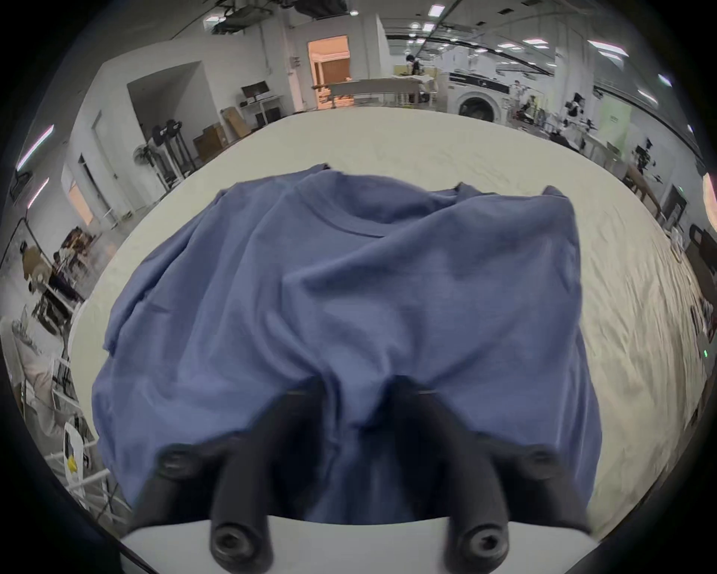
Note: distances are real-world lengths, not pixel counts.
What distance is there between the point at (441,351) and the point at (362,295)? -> 77 mm
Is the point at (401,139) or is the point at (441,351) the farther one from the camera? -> the point at (401,139)
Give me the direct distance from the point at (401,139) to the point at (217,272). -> 395 mm
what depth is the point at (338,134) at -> 399 mm
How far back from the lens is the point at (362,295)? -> 172 mm
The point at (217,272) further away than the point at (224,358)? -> yes
